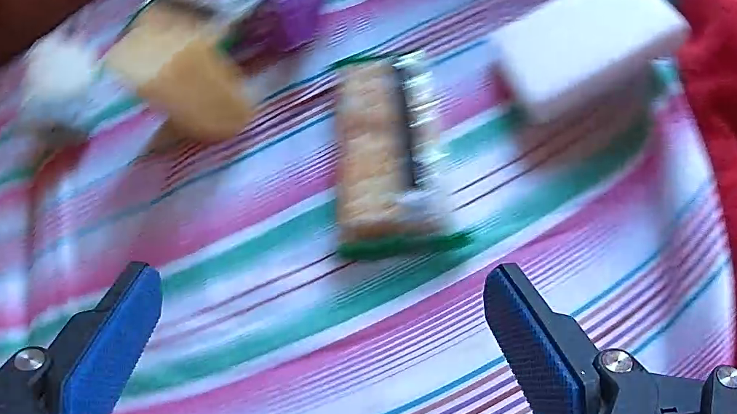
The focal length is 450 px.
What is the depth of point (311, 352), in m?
0.175
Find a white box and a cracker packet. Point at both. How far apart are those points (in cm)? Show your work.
White box: at (586, 47), depth ≈ 18.0 cm
Cracker packet: at (386, 156), depth ≈ 19.6 cm
Difference across the image ≈ 10.8 cm
Depth difference = 19.6 − 18.0 = 1.6 cm
Straight-line distance = √(difference across the image² + depth difference²) = √(10.8² + 1.6²) = 10.9 cm
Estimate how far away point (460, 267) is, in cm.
17.9
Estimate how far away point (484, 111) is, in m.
0.213
